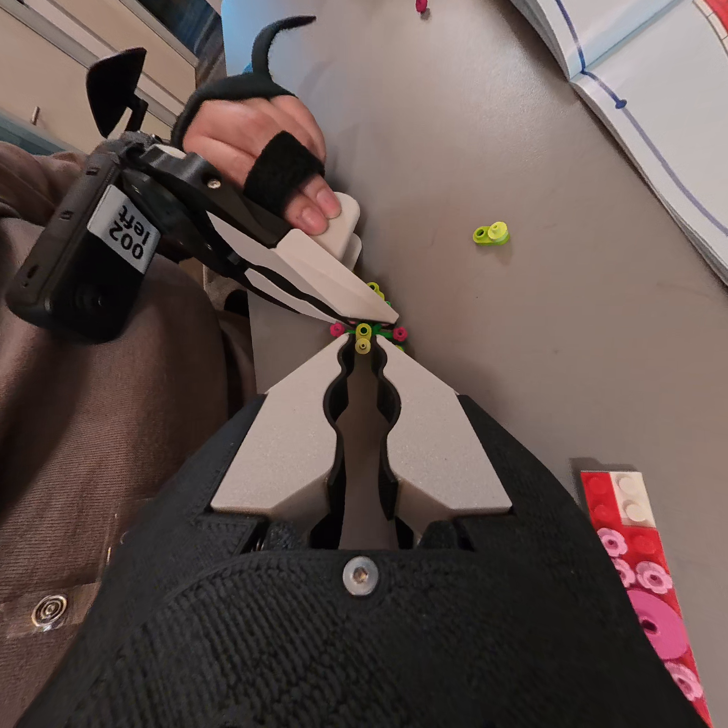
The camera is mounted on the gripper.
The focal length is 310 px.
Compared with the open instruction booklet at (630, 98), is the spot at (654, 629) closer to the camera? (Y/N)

Y

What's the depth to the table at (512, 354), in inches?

5.1in

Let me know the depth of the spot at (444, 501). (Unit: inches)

2.6in

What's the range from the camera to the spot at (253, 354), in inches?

10.1in

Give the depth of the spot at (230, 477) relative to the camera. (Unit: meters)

0.071m

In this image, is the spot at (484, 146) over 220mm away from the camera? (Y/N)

N

